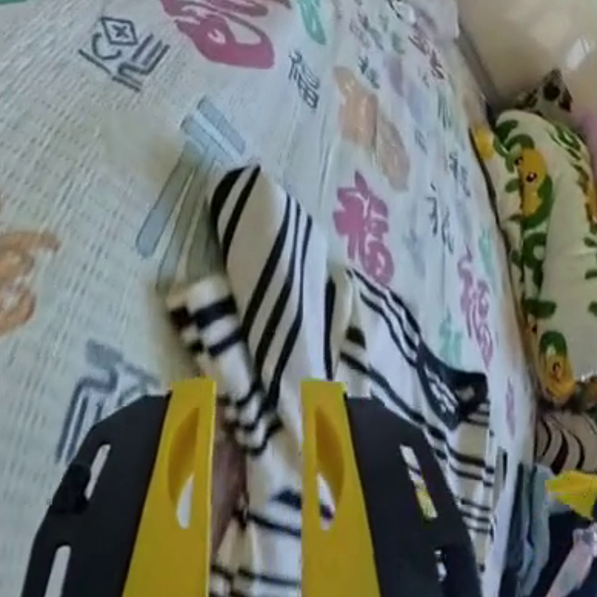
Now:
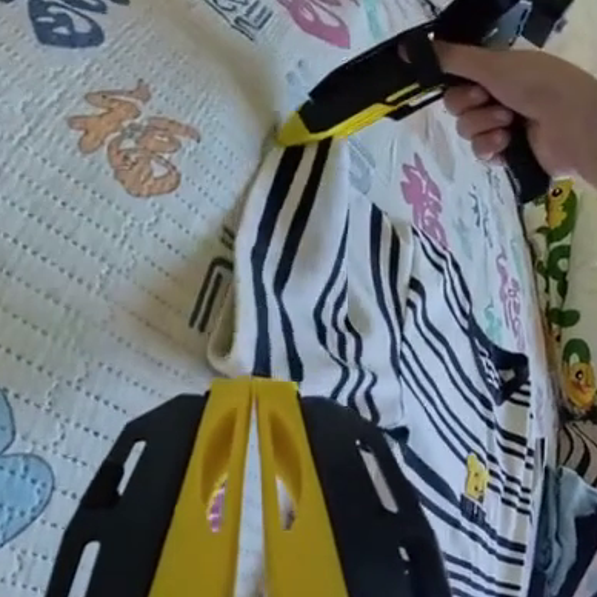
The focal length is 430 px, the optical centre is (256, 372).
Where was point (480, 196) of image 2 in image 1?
[441, 196]
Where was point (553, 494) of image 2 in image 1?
[526, 493]
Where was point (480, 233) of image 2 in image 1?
[438, 240]
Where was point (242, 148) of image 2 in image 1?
[114, 239]
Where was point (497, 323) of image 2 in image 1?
[456, 338]
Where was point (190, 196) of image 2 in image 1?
[47, 319]
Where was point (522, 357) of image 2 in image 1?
[480, 374]
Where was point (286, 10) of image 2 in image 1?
[189, 37]
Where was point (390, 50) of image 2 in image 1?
moved
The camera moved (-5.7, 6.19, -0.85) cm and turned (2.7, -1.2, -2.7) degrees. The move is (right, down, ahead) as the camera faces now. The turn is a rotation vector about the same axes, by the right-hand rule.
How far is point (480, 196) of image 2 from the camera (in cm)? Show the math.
Same point in image 1: (441, 196)
Lens distortion: too large to triangulate
Estimated depth ≈ 62.5 cm
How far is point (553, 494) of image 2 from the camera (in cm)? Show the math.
Same point in image 1: (526, 493)
Lens distortion: too large to triangulate
Estimated depth ≈ 75.1 cm
